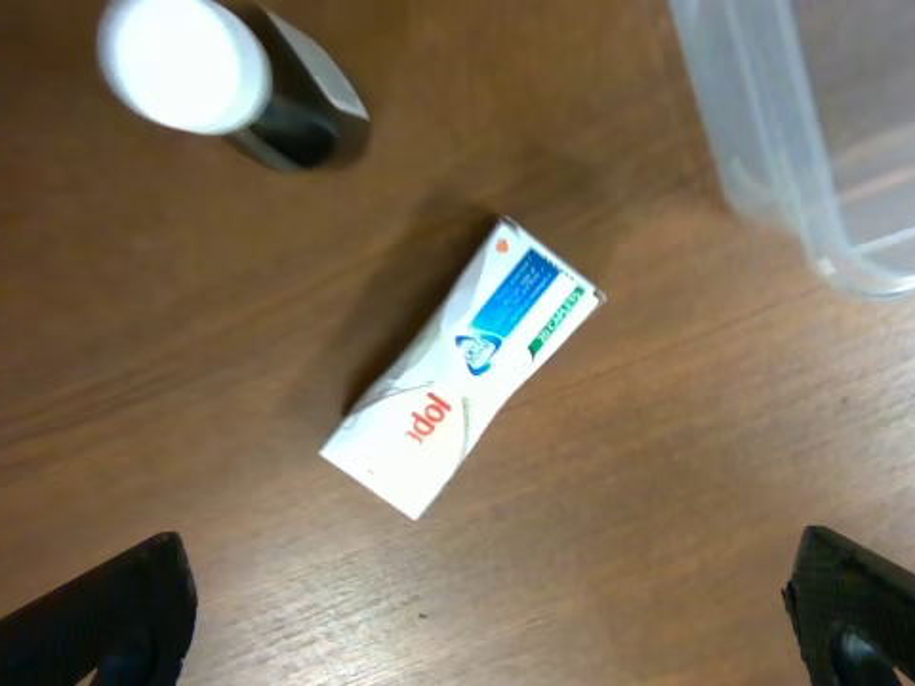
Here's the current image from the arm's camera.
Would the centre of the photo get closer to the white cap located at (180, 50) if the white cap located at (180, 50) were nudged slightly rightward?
yes
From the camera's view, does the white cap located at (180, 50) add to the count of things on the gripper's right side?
no
